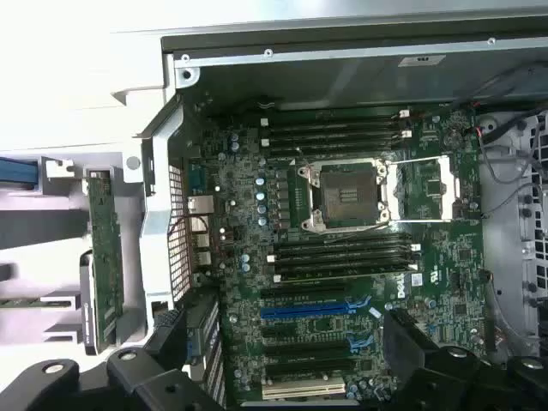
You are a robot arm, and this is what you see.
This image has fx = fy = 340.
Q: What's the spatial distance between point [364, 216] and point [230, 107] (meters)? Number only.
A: 0.17
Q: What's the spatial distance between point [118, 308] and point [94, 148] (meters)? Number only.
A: 0.17
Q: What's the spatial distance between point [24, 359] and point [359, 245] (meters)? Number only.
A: 0.39
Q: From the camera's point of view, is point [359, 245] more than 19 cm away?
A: Yes.
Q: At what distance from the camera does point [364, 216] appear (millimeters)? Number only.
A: 352
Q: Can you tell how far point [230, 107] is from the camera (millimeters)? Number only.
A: 326
